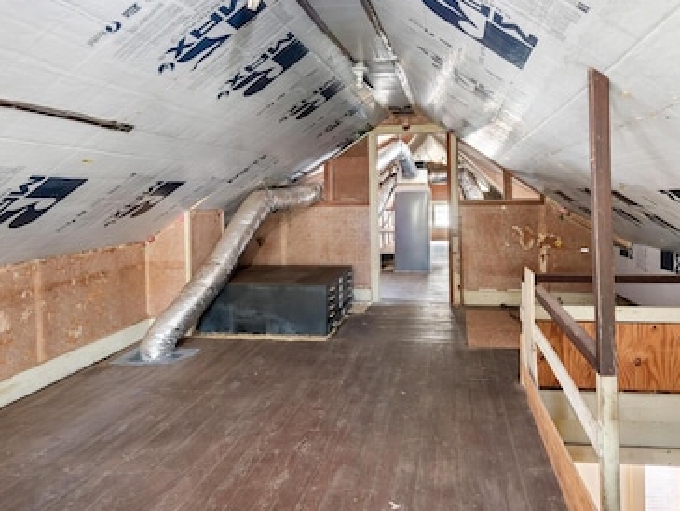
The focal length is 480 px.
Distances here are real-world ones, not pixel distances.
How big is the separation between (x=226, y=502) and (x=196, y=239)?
3377 mm

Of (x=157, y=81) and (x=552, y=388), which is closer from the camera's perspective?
(x=157, y=81)

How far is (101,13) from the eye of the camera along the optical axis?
6.01 feet

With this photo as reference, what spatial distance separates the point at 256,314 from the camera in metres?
5.26

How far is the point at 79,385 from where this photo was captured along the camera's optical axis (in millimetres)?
4114

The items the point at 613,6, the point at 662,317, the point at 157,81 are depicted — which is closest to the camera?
the point at 613,6

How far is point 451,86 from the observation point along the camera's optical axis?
333cm

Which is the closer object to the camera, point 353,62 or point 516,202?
point 353,62

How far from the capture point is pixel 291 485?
262 cm

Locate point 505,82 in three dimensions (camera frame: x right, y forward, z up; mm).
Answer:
(867, 2341, 900)

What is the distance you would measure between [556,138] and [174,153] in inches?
101

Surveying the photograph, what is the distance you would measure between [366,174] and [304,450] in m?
4.32

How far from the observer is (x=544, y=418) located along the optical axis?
2.79 meters

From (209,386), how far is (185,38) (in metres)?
2.70

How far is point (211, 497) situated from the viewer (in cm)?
256

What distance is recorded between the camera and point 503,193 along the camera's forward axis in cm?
612

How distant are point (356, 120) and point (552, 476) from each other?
4.22 meters

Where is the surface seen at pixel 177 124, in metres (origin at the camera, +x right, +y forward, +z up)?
(-1.01, 3.03, 0.85)

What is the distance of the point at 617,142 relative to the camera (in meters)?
2.02

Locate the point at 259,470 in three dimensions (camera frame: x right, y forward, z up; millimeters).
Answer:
(-419, 2775, -1150)

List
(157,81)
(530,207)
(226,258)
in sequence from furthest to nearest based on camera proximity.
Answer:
(530,207) > (226,258) > (157,81)

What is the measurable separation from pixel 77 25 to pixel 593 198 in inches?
82.2

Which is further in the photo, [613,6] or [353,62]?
[353,62]
